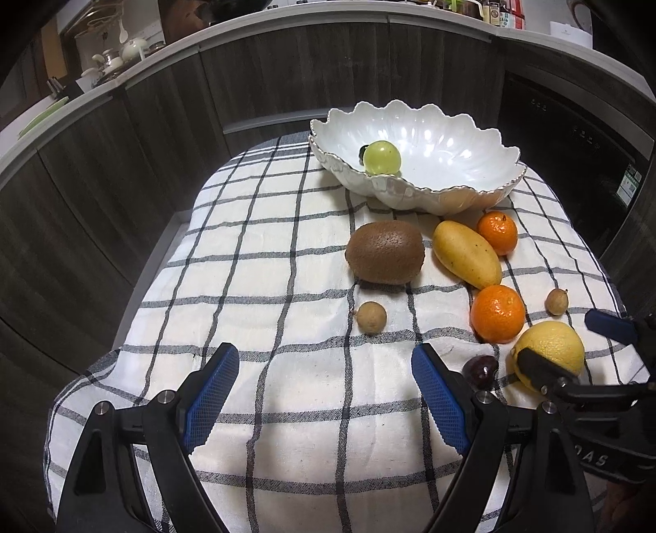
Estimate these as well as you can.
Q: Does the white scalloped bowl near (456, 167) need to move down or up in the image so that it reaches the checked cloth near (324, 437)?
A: down
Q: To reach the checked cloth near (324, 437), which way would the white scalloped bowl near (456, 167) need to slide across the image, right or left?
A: left
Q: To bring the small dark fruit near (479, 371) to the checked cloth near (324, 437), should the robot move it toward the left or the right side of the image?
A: left
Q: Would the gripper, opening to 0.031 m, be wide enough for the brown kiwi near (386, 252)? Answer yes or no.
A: no
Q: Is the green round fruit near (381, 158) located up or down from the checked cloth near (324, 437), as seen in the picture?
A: up
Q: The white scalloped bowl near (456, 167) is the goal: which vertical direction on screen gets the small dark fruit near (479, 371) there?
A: up
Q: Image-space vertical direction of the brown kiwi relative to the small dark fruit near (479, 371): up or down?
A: up
